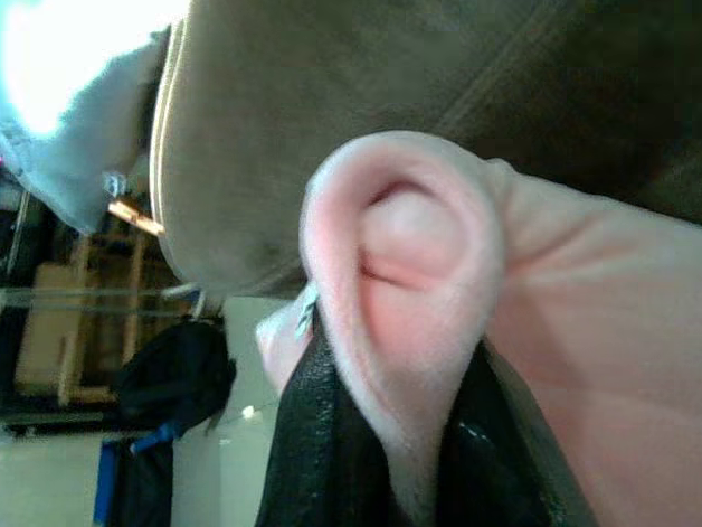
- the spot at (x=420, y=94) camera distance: 0.146 m
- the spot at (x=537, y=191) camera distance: 0.111 m
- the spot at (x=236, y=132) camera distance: 0.201 m
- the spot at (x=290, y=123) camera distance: 0.176 m
